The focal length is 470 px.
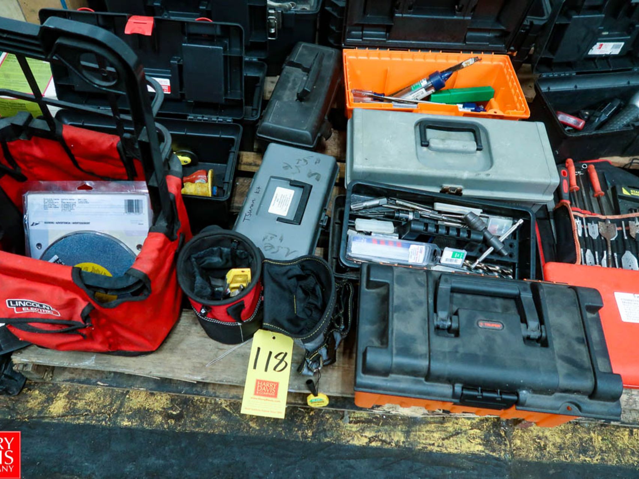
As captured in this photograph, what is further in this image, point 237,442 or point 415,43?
point 415,43

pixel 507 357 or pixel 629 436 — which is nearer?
pixel 507 357

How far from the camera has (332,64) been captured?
167cm

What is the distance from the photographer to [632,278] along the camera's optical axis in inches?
48.9

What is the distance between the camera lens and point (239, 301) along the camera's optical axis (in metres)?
1.07

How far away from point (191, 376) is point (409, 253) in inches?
27.0

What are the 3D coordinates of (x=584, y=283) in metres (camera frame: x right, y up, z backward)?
(0.68, -0.11, -1.23)

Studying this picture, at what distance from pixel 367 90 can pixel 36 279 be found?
125cm

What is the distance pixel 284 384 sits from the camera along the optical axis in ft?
3.92

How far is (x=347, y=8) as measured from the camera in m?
1.61

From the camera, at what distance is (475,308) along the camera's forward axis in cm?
107

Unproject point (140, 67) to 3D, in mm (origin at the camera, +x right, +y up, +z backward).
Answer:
(-291, 280, -762)

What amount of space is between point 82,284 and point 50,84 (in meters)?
1.03

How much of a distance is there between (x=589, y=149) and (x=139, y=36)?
5.07 ft

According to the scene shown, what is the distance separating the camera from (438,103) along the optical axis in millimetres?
1605

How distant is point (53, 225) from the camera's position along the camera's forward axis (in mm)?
1284

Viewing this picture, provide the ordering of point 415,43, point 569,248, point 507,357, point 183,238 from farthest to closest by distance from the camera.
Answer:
point 415,43 > point 569,248 > point 183,238 > point 507,357

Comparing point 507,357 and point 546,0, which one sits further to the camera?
point 546,0

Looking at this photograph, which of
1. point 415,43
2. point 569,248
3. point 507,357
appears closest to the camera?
point 507,357

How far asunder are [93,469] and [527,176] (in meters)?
1.53

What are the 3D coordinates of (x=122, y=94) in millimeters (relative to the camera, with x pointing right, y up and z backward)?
(-371, 273, -883)

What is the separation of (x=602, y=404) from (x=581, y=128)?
3.64 ft

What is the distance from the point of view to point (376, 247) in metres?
1.33
